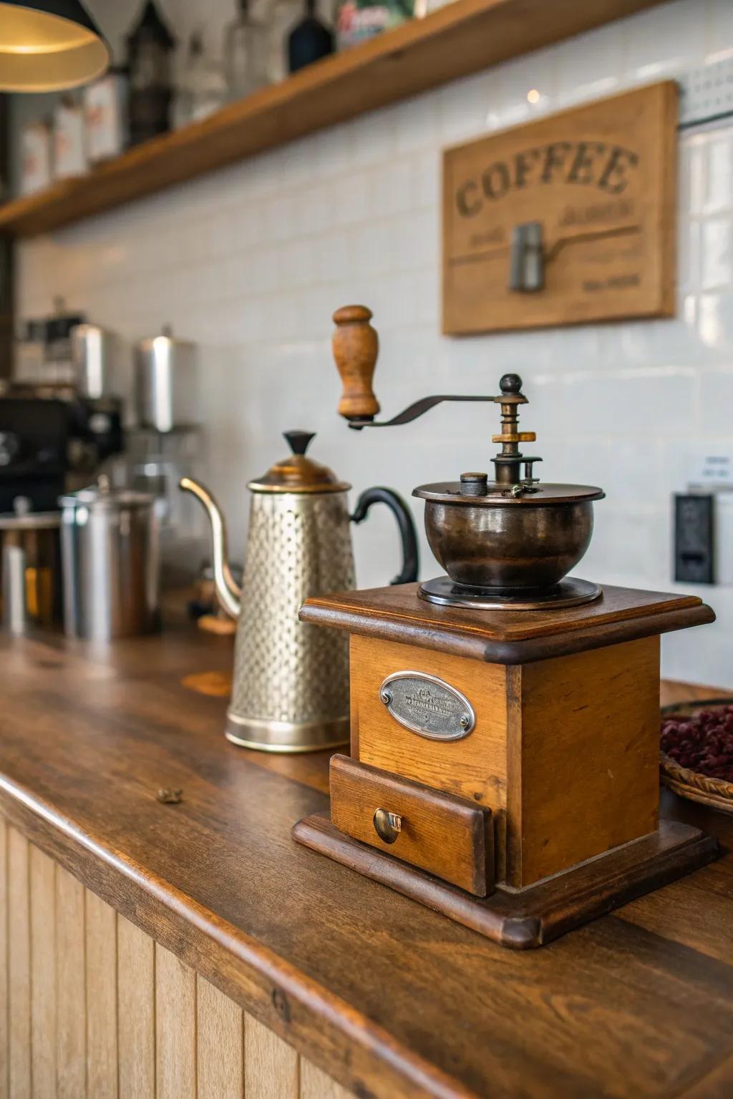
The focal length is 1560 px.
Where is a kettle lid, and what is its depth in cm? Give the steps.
Pixel: (298, 471)
Endpoints: (250, 481), (349, 485)
Apparent span = √((349 − 250)² + (485 − 481)²) = 99 px
True span ≈ 5.9 cm
Depth = focal length × true span / apparent span = 1560 × 5.9 / 99 = 93.0 cm
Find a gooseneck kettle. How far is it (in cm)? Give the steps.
Pixel: (277, 592)
Endpoints: (279, 750), (310, 433)
Apparent span = √((310 − 279)² + (750 − 433)²) = 319 px
True span ≈ 18.8 cm
Depth = focal length × true span / apparent span = 1560 × 18.8 / 319 = 91.9 cm
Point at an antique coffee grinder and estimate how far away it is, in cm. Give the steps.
Pixel: (500, 701)
Endpoints: (369, 310), (544, 939)
Apparent span = √((544 − 369)² + (939 − 310)²) = 653 px
True span ≈ 30.8 cm
Depth = focal length × true span / apparent span = 1560 × 30.8 / 653 = 73.6 cm
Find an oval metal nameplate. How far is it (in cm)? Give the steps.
Pixel: (427, 705)
Endpoints: (383, 684), (472, 728)
Apparent span = √((472 − 383)² + (728 − 684)²) = 99 px
True span ≈ 4.7 cm
Depth = focal length × true span / apparent span = 1560 × 4.7 / 99 = 74.1 cm
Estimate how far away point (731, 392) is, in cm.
103.5
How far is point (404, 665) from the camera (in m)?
0.749
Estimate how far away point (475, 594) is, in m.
0.750
